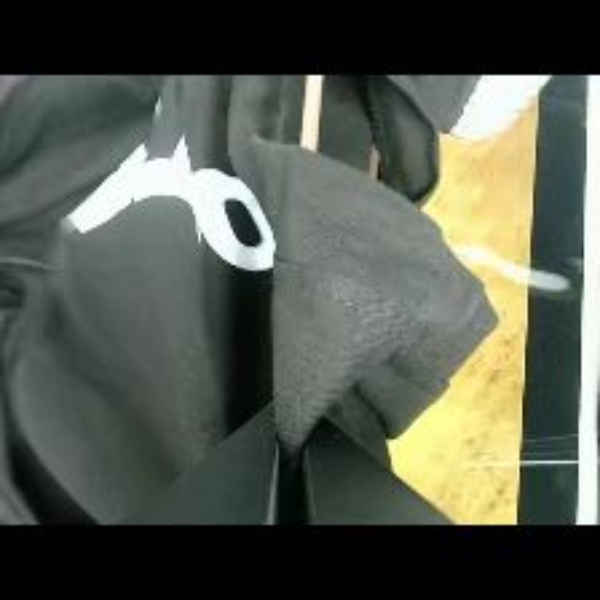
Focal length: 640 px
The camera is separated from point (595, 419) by 41.2 cm.
